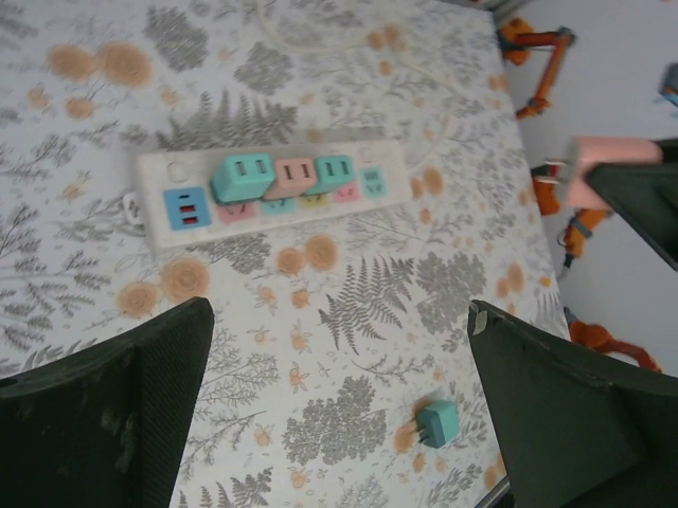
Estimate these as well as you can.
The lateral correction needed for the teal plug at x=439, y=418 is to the right.
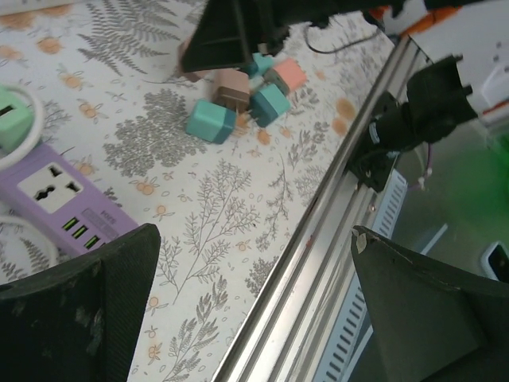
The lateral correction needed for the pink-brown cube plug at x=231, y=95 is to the left.
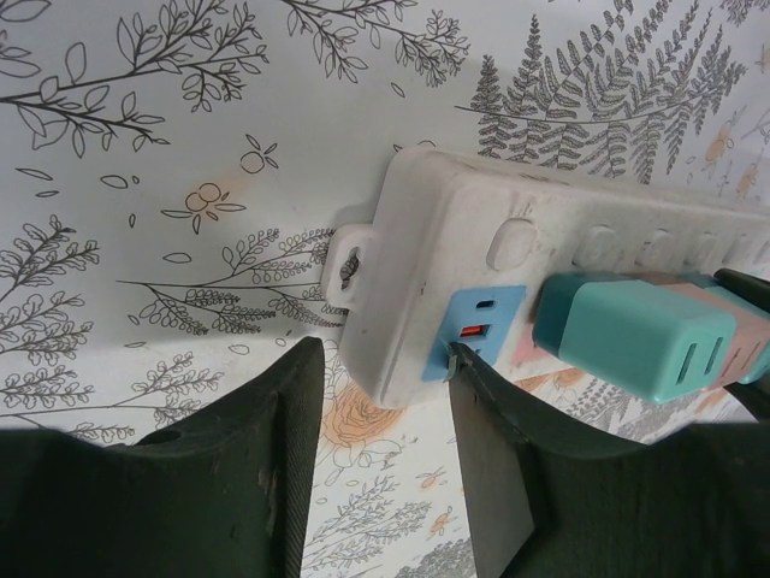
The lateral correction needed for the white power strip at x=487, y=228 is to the right.
